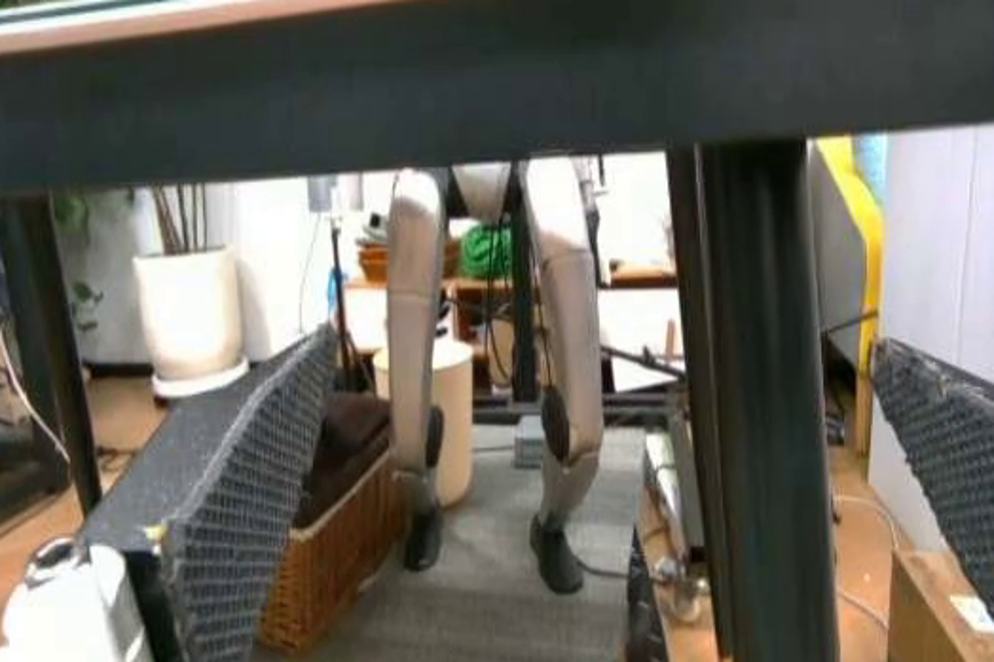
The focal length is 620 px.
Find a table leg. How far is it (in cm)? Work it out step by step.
Location: (757, 247)
Edges: (720, 448), (824, 441)
Apparent size = sqrt((824 - 720)^2 + (448 - 441)^2) = 104 px
True size: about 4.7 cm
Depth = focal length * true size / apparent size = 620 * 4.7 / 104 = 28.0 cm
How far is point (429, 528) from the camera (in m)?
1.331
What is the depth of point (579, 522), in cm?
140.9
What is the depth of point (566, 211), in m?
1.025
